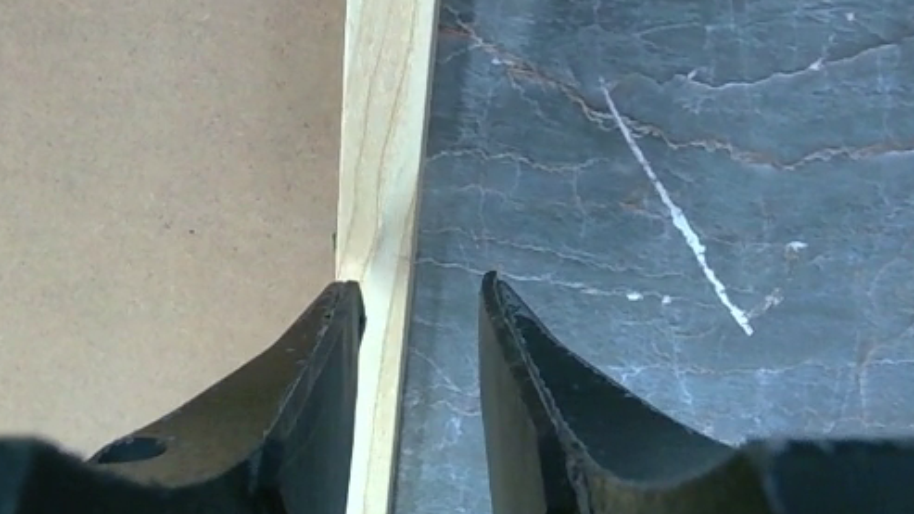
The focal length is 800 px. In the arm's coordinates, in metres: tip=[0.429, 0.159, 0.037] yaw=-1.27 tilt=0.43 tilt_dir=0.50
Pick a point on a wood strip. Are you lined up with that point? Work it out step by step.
Wood strip: pixel (379, 36)
Going straight down, the gripper lands at: (428, 234)
Gap right in the image ≈ -0.008 m
Gap up in the image ≈ 0.045 m
Image right, in the arm's axes = (cos(yaw), sin(yaw)) = (cos(-1.27), sin(-1.27)) = (0.296, -0.955)
Image up, in the arm's axes = (-sin(yaw), cos(yaw)) = (0.955, 0.296)
Move = gap right × image right + gap up × image up = -0.008 × (0.296, -0.955) + 0.045 × (0.955, 0.296) = (0.041, 0.021) m
Goal = tip + move = (0.429, 0.159) + (0.041, 0.021) = (0.470, 0.180) m
Length of the move = √(0.041² + 0.021²) = 0.046 m
Lined up (within 0.02 m)? 0.046 ≥ 0.02, so no
